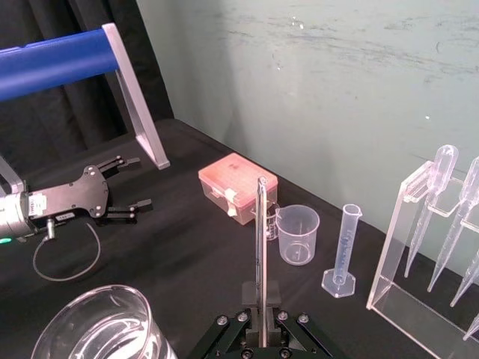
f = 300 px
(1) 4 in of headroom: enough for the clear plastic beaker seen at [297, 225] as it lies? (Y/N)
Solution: Y.
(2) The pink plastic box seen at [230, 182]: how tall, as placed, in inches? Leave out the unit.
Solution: 2.2
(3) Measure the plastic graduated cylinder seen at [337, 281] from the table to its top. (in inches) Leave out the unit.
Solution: 5.1
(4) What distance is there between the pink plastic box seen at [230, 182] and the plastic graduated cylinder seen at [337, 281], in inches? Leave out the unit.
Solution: 8.7
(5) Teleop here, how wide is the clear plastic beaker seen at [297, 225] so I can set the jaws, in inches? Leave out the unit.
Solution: 1.8
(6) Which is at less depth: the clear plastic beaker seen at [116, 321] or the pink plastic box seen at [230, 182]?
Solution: clear plastic beaker
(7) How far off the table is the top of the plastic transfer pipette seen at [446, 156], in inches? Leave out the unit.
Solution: 8.6
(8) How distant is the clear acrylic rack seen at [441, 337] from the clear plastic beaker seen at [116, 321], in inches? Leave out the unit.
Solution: 13.1
